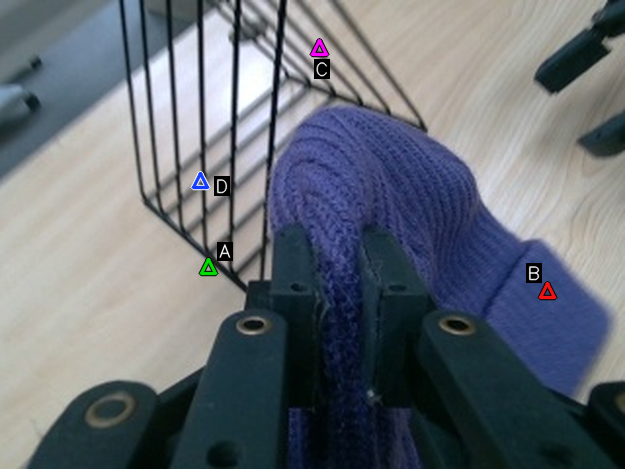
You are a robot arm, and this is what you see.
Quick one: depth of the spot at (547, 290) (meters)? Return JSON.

{"answer_m": 0.236}

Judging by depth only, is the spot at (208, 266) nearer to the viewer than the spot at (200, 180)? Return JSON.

{"answer": true}

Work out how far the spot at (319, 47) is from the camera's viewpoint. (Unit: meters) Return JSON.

{"answer_m": 0.441}

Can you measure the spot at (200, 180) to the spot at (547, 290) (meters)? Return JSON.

{"answer_m": 0.273}

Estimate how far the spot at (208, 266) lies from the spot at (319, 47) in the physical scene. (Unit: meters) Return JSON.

{"answer_m": 0.265}

